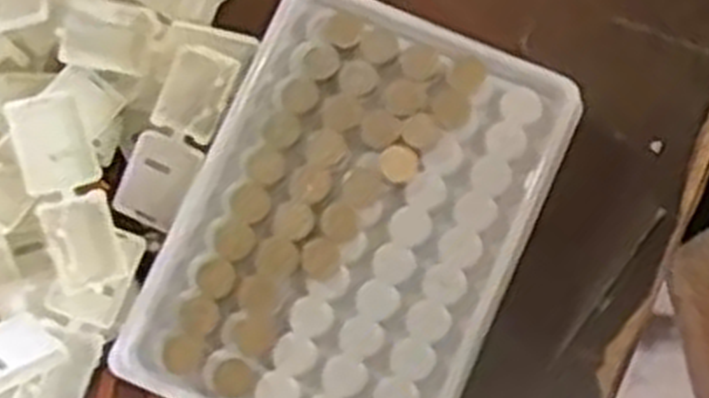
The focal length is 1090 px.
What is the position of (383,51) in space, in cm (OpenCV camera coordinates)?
(0.9, -4.4, 32.7)

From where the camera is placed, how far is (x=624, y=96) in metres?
0.337

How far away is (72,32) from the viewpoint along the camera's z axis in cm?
32.2

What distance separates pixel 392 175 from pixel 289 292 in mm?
45

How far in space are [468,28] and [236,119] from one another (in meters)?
0.081

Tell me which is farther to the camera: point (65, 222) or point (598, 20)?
point (598, 20)

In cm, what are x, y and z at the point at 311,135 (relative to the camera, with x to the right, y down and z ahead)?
(-1.2, -1.9, 32.8)

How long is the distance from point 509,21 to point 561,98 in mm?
39

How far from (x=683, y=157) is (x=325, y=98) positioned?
0.370 feet

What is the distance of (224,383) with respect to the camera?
0.316 m

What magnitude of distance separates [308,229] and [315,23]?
65mm

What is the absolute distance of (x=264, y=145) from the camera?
1.068ft

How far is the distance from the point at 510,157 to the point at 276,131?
0.069 m

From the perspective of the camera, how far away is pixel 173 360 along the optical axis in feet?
1.038

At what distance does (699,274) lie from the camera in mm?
402

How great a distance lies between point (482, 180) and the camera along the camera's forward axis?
0.320 m

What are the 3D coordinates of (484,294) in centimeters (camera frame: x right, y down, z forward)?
(3.8, 2.8, 31.7)

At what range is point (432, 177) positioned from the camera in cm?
32.1

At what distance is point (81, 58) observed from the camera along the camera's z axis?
1.064 feet
